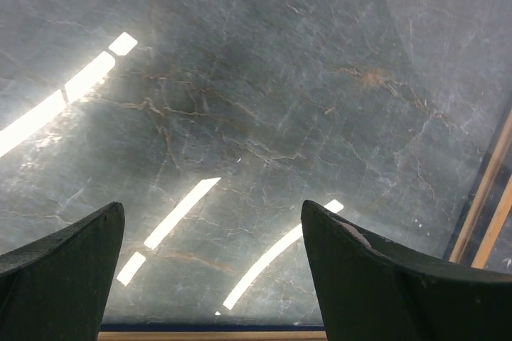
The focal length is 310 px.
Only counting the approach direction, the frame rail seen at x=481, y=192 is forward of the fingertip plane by 69 mm.
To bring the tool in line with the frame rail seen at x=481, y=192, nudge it right.
